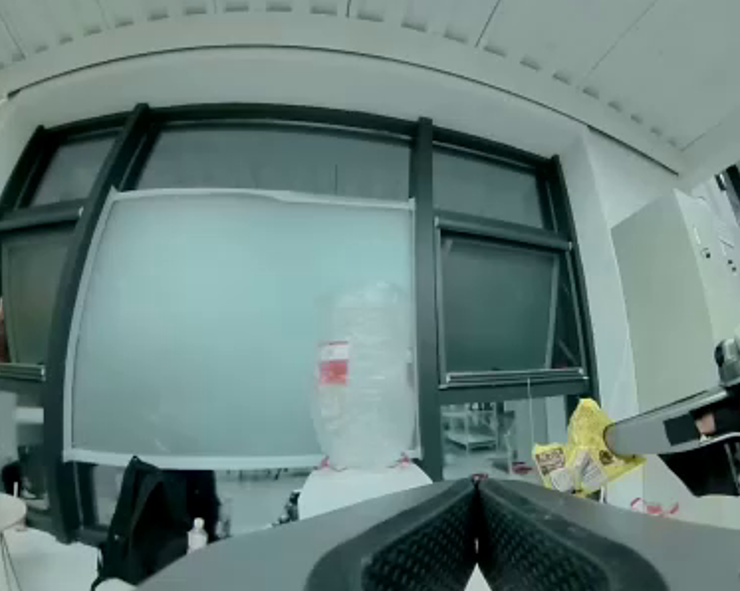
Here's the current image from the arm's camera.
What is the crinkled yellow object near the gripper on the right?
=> It looks like a crumpled snack bag or wrapper.
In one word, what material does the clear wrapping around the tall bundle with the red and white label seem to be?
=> Plastic
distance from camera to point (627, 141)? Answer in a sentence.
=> Its depth is about 1.80 metres.
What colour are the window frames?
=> Dark grey or black
